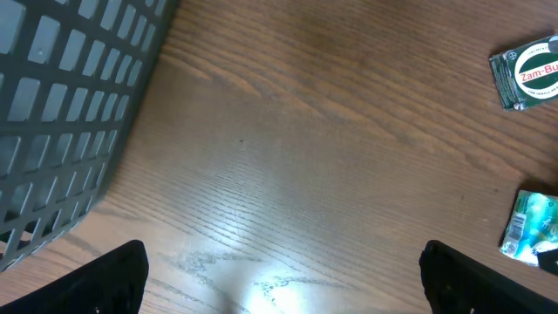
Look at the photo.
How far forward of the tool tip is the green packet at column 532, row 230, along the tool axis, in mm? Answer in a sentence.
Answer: The green packet at column 532, row 230 lies ahead of the gripper tips, along the gripper axis, by 167 mm.
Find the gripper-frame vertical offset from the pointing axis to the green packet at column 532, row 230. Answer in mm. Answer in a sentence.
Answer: The up/down offset of the green packet at column 532, row 230 from the tool axis, in gripper coordinates, is 132 mm down.
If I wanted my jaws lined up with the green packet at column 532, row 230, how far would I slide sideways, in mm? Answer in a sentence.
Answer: The TCP must translate sideways to align with the green packet at column 532, row 230, by 271 mm right.
